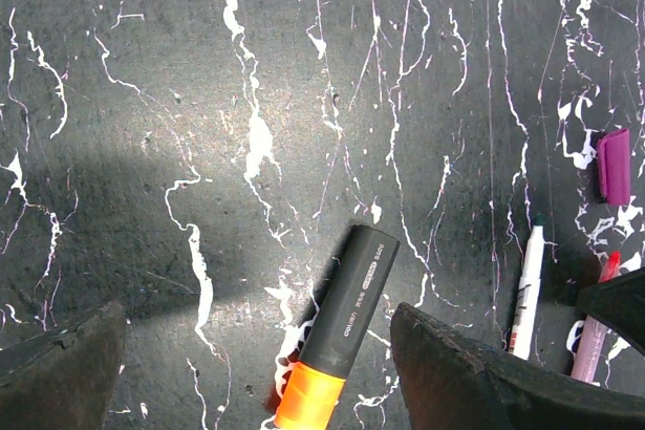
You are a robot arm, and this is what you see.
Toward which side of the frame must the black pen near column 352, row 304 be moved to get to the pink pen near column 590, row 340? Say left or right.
Right

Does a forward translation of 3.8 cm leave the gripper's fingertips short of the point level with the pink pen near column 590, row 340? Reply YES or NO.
YES

